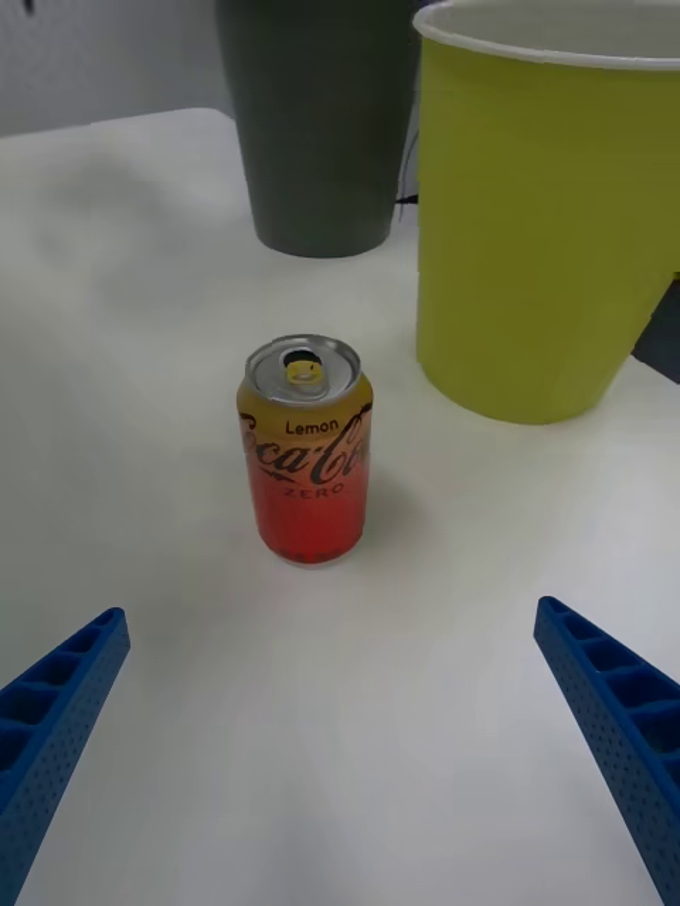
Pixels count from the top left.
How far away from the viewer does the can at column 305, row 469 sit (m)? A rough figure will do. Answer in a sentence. The z-distance from the camera to the can at column 305, row 469 is 0.26 metres.
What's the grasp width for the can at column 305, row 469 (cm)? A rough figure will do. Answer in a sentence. The breadth of the can at column 305, row 469 is about 6 centimetres.
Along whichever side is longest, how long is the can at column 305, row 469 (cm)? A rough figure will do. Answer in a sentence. Tip to tip, the can at column 305, row 469 measures about 13 centimetres.
